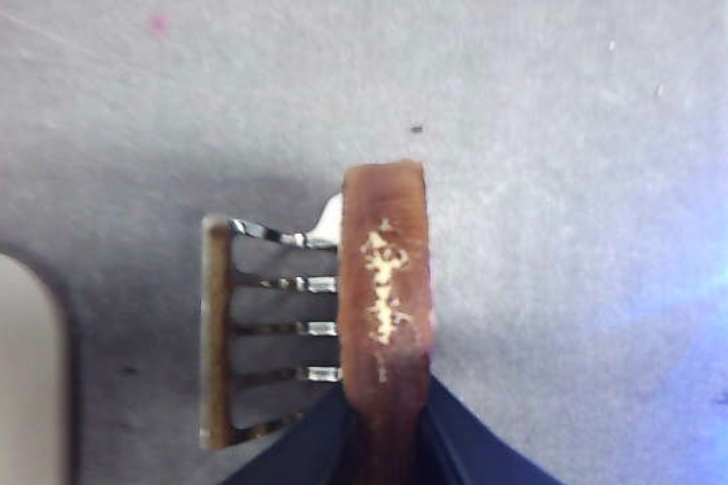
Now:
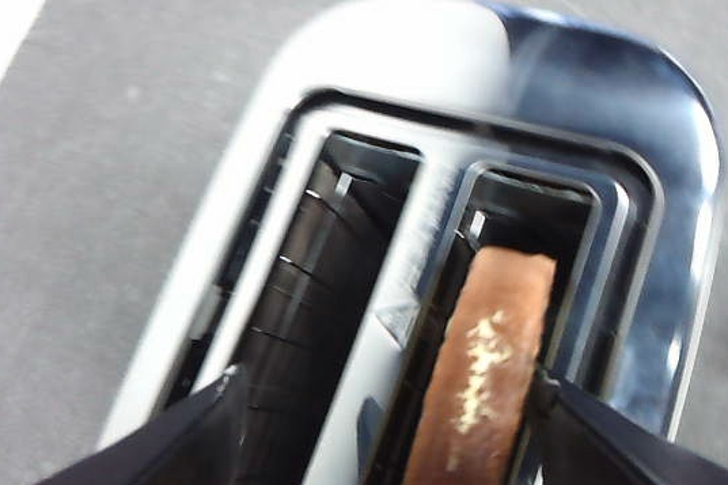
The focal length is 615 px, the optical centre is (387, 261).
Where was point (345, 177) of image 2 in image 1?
out of view
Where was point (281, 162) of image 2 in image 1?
out of view
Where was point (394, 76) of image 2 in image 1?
out of view
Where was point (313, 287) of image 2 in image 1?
out of view
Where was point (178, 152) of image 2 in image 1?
out of view
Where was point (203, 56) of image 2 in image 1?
out of view
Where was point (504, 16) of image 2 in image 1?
out of view
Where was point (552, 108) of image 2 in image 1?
out of view
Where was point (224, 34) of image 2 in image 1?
out of view
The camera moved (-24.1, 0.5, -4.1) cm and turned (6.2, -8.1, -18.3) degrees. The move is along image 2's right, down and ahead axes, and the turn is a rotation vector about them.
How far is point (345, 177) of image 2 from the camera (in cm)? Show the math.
Same point in image 1: out of view, so can't triangulate
Depth by eye ≈ 22.5 cm
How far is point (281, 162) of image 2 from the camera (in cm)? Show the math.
Same point in image 1: out of view, so can't triangulate
Depth by eye ≈ 20.9 cm
